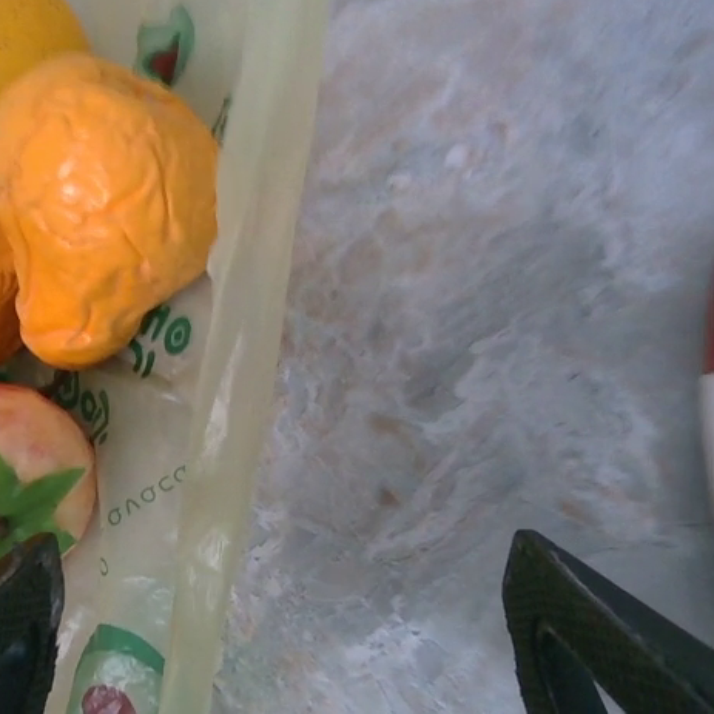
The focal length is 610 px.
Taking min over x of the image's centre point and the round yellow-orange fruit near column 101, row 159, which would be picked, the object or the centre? the object
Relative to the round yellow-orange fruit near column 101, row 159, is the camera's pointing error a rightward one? yes
